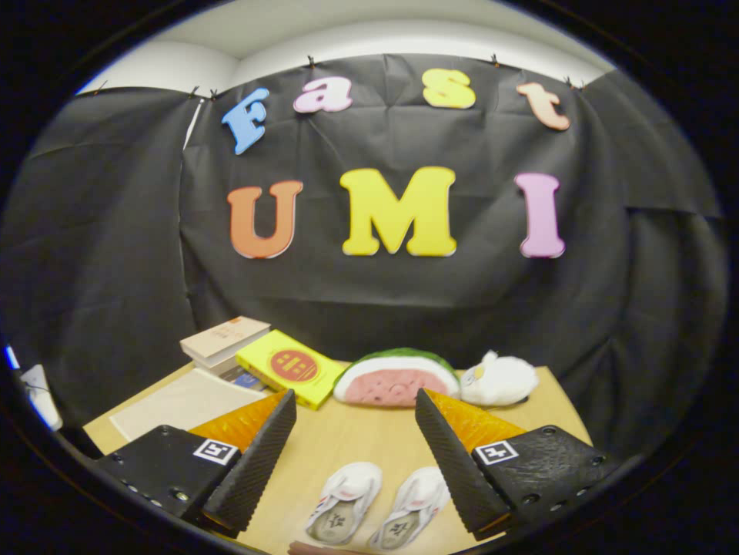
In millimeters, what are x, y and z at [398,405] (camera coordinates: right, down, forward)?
(64, 315, 468)

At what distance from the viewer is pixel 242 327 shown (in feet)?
2.29

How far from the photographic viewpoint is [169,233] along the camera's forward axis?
814 millimetres

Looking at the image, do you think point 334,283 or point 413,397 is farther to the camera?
point 334,283

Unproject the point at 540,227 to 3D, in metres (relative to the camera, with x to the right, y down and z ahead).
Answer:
(0.530, -0.179, 0.619)

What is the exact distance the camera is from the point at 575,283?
2.037 feet

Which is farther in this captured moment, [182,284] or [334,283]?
[182,284]

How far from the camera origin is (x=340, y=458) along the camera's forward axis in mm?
330

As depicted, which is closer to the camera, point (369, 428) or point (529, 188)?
point (369, 428)

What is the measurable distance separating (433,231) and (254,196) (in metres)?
0.65

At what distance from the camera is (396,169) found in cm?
69.7

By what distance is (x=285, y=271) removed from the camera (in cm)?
80.6

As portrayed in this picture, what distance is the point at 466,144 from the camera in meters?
0.64

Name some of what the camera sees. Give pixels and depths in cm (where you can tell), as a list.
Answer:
- wooden table [358,438]: 38.8 cm
- watermelon-slice plush [396,378]: 45.8 cm
- white plush toy [501,379]: 42.1 cm
- pale flat sheet [181,405]

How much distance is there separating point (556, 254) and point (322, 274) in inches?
30.05

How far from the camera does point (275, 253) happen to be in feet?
2.66

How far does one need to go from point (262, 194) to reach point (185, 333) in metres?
0.79

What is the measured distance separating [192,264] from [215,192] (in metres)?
0.37
